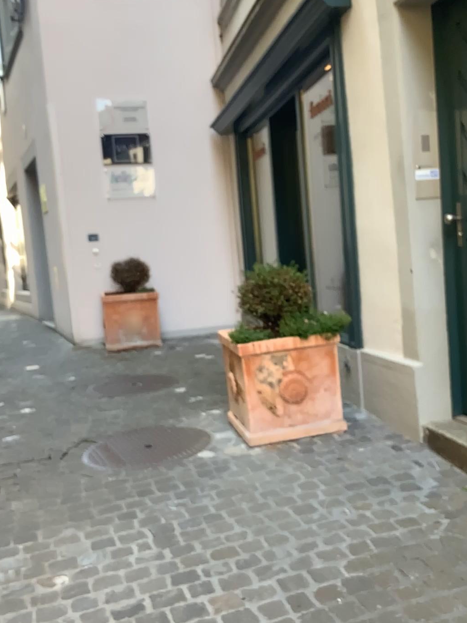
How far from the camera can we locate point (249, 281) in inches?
160

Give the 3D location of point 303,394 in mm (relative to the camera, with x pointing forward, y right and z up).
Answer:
(3907, 374, -442)

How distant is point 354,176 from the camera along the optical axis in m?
4.20

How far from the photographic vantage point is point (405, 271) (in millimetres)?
3608

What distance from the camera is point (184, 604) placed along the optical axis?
7.78ft

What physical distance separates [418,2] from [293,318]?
1656 mm

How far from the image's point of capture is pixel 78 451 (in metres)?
4.07

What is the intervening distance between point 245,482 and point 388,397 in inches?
41.7

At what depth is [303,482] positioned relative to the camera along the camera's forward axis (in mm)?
3314

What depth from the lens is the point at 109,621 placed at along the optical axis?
2.32 m

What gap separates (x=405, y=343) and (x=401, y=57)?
1.40 meters

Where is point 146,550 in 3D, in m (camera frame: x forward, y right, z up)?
(2.79, -0.33, -0.91)

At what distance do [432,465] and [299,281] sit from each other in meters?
1.21

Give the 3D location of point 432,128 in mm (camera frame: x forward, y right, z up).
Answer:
(3548, 964, 885)

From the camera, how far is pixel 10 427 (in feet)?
15.0

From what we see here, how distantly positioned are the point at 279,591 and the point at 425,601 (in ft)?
1.55

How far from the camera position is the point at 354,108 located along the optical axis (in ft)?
13.3
